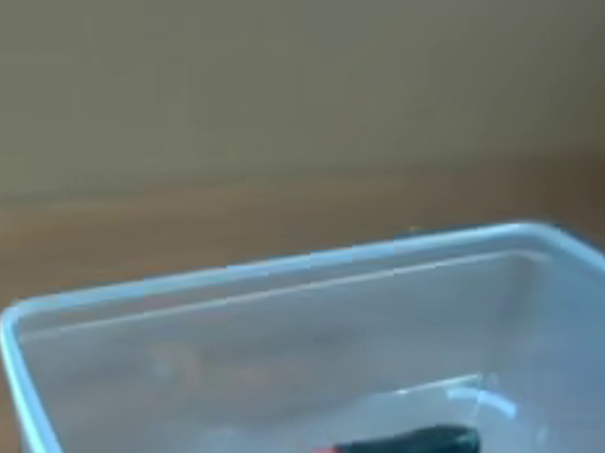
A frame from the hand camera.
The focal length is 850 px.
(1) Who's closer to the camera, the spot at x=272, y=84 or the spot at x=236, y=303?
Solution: The spot at x=236, y=303.
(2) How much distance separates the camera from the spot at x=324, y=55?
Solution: About 724 mm.
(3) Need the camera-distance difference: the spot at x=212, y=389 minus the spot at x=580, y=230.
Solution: About -303 mm.
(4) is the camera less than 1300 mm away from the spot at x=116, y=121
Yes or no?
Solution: Yes.
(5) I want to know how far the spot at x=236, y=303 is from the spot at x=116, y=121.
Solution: About 296 mm.
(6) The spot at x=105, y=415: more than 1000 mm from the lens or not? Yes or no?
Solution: No.
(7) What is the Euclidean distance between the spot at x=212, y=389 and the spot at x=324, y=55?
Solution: About 372 mm.
